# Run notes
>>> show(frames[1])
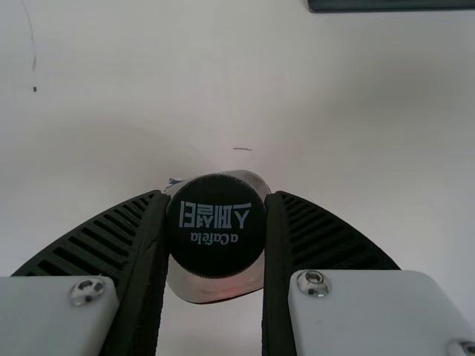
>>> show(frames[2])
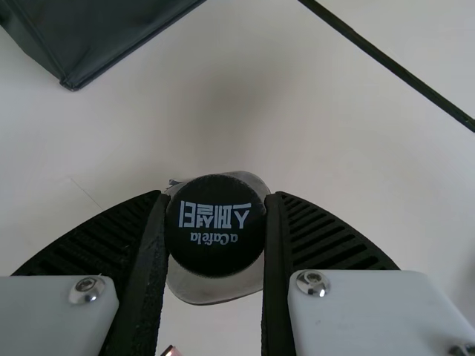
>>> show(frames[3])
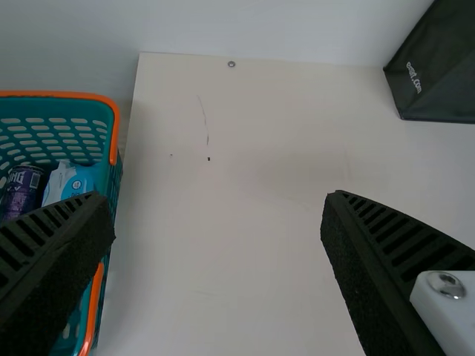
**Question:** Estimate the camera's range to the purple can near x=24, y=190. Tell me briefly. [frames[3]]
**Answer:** Roughly 0.482 metres from the viewpoint.

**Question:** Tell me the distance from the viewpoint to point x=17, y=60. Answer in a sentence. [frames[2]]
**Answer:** It's about 0.301 metres away.

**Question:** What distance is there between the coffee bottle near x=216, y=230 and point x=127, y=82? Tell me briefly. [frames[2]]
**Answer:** 0.257 metres

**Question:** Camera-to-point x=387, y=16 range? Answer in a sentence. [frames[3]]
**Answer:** It's roughly 0.486 metres from the lens.

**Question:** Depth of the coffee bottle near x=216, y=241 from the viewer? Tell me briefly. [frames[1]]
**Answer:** Roughly 0.108 metres from the viewpoint.

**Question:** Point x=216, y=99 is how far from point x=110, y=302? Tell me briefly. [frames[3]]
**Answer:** approx 0.345 metres

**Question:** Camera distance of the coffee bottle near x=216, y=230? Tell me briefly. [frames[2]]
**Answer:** Close to 0.108 metres.

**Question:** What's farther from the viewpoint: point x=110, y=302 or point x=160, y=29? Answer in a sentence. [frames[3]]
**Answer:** Point x=160, y=29 sits farther back.

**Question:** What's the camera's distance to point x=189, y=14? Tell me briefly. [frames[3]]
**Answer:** Estimated at 0.469 metres.

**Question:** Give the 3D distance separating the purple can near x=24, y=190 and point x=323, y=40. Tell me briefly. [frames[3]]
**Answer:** Somewhere around 0.583 metres.

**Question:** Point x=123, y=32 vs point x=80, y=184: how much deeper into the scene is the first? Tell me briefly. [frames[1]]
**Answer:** Just about 0.051 metres.

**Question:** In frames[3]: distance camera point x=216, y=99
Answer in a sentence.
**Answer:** I'd say 0.504 metres.

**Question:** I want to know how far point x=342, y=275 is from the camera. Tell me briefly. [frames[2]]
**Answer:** 0.071 metres from the camera.

